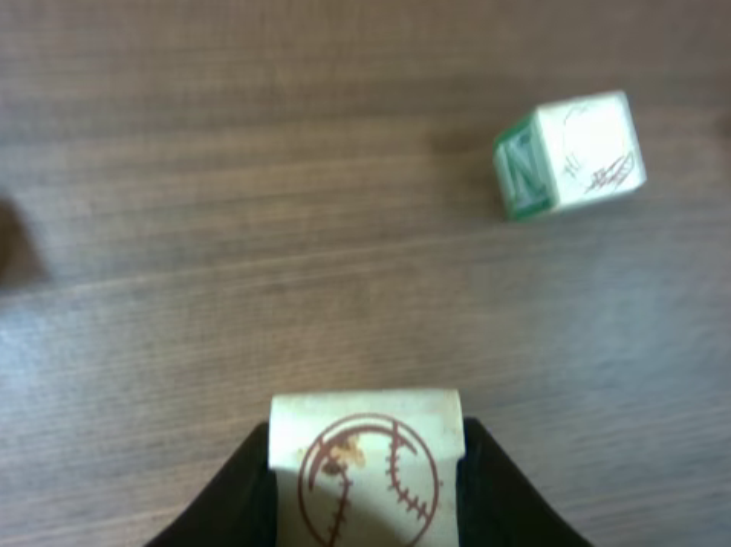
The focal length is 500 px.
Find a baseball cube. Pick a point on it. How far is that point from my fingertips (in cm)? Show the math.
Where the fingertips would meet: pixel (366, 448), depth ≈ 9.5 cm
Baseball cube: pixel (569, 156), depth ≈ 14.8 cm
Forward = object depth - fingertip depth = 14.8 - 9.5 = 5.3 cm
Right of the fingertips ≈ 6.0 cm
Down from the fingertips ≈ -6.9 cm
Straight-line distance = √(forward² + right² + down²) = √(5.3² + 6.0² + (-6.9)²) = 10.6 cm
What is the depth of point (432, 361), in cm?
16.8
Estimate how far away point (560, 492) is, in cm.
17.4
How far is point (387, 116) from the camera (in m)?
0.170
